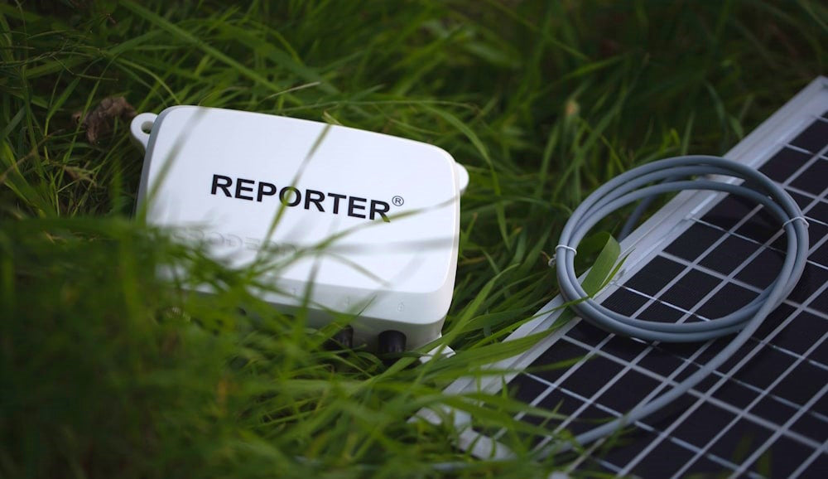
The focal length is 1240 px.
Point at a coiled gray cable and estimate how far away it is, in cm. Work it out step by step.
Pixel: (678, 331)
Edges: (544, 453), (748, 167)
Size in the image = √((748 - 544)² + (453 - 167)²) = 351 px
Real size ≈ 18.1 cm
Depth = focal length × real size / size in the image = 1240 × 18.1 / 351 = 63.9 cm
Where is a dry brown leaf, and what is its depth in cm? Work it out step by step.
Pixel: (104, 117)
Edges: (84, 128), (128, 104)
Size in the image = √((128 - 84)² + (128 - 104)²) = 50 px
Real size ≈ 2.9 cm
Depth = focal length × real size / size in the image = 1240 × 2.9 / 50 = 71.9 cm
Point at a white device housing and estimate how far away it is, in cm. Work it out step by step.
Pixel: (317, 208)
Edges: (131, 131), (454, 270)
Size in the image = √((454 - 131)² + (270 - 131)²) = 352 px
Real size ≈ 17.7 cm
Depth = focal length × real size / size in the image = 1240 × 17.7 / 352 = 62.4 cm
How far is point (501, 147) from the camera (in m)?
0.814
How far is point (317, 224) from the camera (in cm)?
61.7
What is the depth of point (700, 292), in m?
0.630
